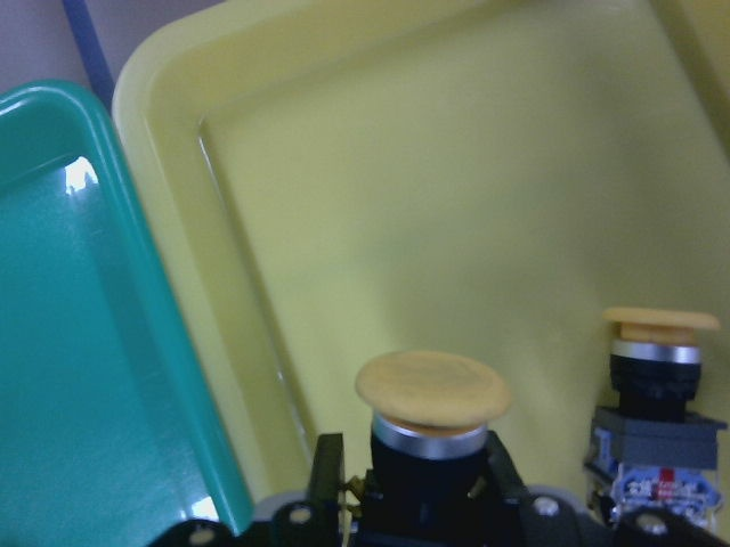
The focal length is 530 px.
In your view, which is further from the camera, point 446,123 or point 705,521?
point 446,123

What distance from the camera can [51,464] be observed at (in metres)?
0.210

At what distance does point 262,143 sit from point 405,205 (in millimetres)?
66

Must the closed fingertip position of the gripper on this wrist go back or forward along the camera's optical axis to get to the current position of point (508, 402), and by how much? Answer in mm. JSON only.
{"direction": "back", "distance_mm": 28}

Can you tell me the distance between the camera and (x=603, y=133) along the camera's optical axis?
0.220 metres

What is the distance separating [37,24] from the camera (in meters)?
0.235

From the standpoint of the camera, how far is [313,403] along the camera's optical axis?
211mm

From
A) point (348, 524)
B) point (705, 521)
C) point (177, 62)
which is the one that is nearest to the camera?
point (348, 524)

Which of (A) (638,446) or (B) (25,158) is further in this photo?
(B) (25,158)

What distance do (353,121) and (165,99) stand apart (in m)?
0.075

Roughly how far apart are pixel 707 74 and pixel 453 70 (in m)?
0.106

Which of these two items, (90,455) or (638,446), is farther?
(90,455)

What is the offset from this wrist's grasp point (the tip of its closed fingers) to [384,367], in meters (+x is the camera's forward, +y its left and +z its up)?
(-0.017, 0.007, 0.032)

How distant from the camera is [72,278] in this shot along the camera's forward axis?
0.219m

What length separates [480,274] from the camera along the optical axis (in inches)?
8.46

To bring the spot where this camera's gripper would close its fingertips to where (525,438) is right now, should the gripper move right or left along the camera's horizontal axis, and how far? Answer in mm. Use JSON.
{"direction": "right", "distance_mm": 50}

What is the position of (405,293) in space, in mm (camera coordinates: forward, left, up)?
(215, -15, -8)

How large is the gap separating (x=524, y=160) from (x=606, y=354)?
0.279 ft

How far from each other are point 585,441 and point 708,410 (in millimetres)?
50

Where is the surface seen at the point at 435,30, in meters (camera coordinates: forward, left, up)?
(0.228, -0.029, 0.105)

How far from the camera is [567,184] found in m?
0.218

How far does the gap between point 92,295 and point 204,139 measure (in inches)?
3.13

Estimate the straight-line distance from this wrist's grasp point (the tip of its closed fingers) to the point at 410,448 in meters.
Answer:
0.041

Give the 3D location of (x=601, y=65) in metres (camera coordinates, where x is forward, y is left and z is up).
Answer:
(0.223, -0.099, 0.088)

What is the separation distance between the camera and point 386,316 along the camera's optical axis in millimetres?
214

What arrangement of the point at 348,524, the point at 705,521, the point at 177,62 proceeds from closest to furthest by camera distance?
the point at 348,524 < the point at 705,521 < the point at 177,62

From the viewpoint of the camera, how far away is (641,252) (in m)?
0.214
